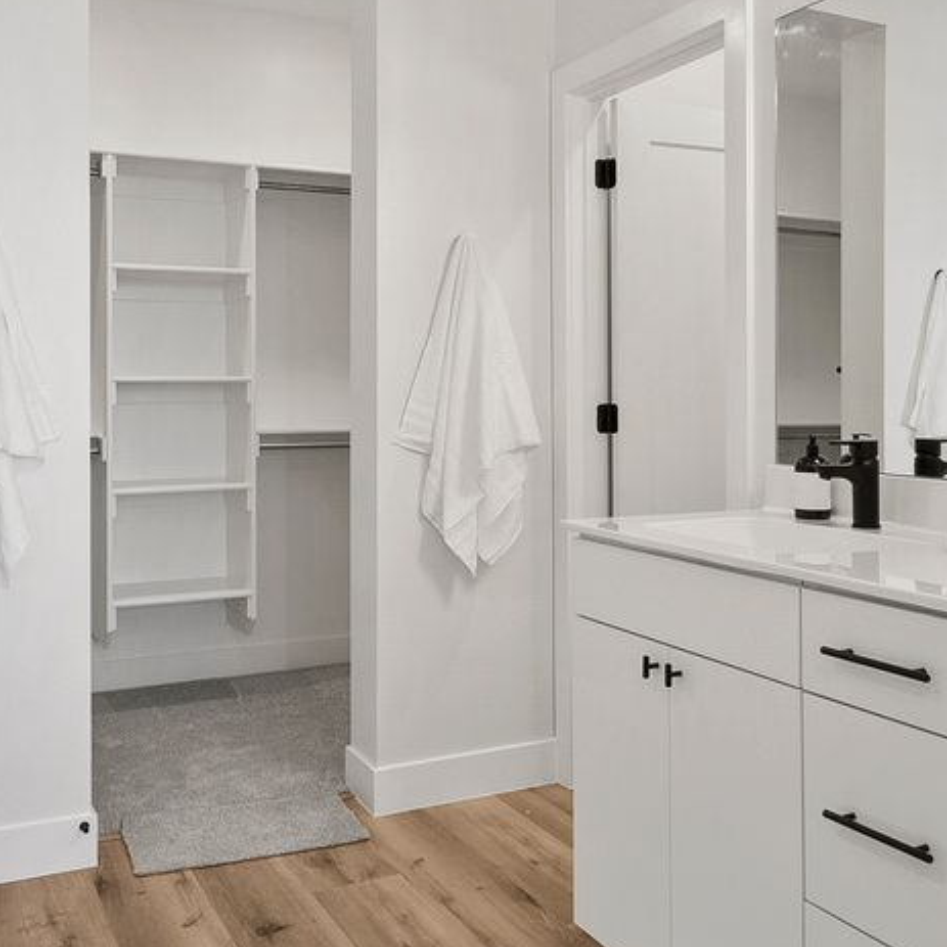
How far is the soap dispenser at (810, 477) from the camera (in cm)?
229.9
